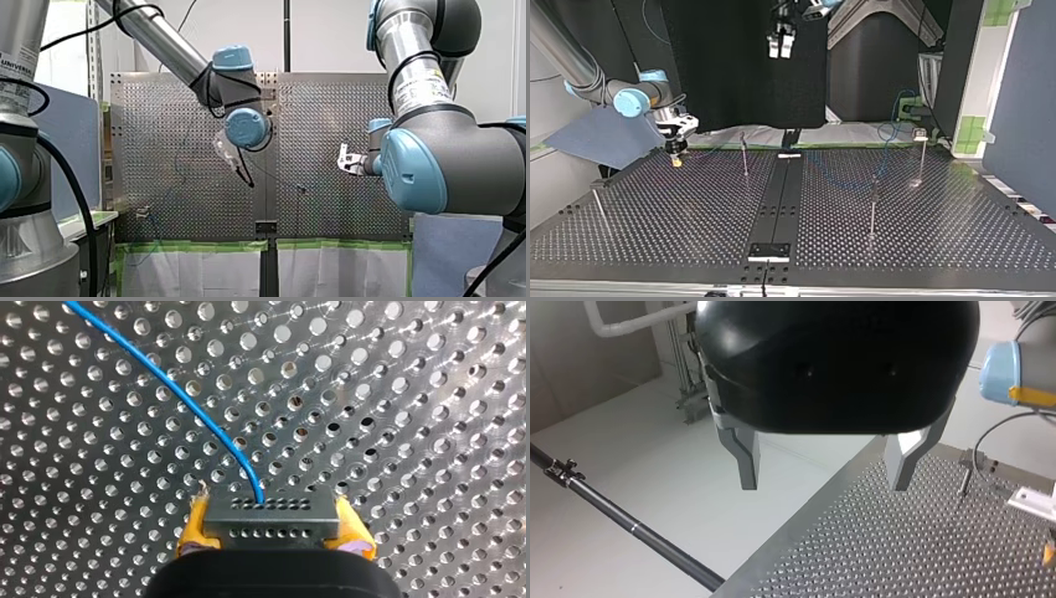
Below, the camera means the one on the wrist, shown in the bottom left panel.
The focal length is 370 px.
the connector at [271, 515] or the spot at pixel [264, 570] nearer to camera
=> spot at pixel [264, 570]
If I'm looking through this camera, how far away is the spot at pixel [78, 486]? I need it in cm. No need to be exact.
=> 27
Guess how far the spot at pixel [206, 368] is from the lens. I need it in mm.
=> 224
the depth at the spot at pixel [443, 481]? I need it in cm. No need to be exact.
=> 23
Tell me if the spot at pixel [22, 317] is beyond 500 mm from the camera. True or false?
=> false
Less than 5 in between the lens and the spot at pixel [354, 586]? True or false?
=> true
